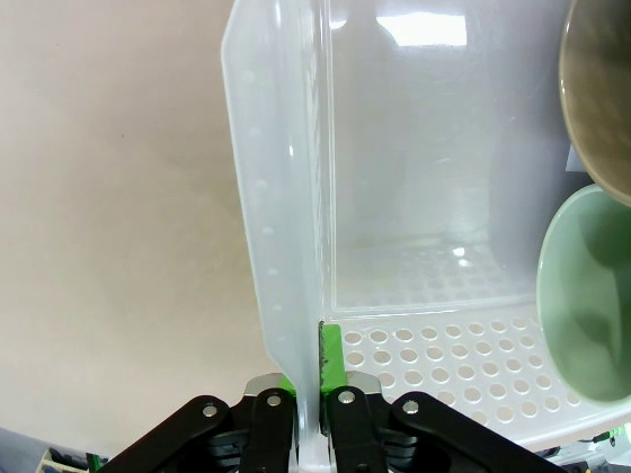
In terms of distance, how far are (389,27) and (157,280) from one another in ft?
0.540

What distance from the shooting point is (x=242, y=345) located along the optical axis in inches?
8.89

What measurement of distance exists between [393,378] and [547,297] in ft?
0.274

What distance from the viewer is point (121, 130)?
16.0cm

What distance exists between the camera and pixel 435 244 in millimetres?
184

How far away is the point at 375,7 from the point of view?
129mm

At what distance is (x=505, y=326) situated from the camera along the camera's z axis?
195 mm

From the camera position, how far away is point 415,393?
0.328ft

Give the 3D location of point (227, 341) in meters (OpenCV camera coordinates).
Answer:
(-0.050, 0.060, 0.225)

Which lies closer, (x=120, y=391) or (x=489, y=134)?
(x=489, y=134)

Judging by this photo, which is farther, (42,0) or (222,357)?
(222,357)

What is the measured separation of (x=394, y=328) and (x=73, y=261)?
178 millimetres

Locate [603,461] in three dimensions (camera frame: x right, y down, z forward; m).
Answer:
(0.657, 0.510, 0.656)

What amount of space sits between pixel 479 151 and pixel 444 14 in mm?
58

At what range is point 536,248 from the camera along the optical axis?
0.185 m

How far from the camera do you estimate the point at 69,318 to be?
22.6 cm

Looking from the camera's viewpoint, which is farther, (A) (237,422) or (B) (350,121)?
(B) (350,121)

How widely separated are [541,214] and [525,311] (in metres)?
0.057

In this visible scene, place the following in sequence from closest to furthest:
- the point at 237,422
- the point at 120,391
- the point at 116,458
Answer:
the point at 116,458, the point at 237,422, the point at 120,391

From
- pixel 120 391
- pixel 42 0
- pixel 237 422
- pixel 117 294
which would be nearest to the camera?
pixel 237 422

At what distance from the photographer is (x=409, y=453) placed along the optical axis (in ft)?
0.300

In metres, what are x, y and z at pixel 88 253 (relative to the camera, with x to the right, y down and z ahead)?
(-0.122, 0.010, 0.197)

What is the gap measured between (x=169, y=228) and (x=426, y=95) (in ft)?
0.424
